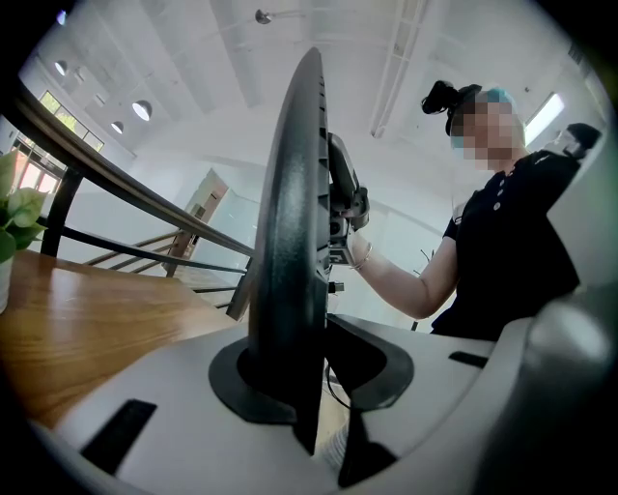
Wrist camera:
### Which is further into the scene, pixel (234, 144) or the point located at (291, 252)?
pixel (234, 144)

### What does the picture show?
A fisheye view of a bright indoor space with a large black upright object in the middle, a person in dark clothing on the right, and a wooden surface beside a railing on the left.

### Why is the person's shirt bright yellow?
The shirt isn't yellow; it is dark, close to black.

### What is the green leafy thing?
It is a plant at the left edge of the view.

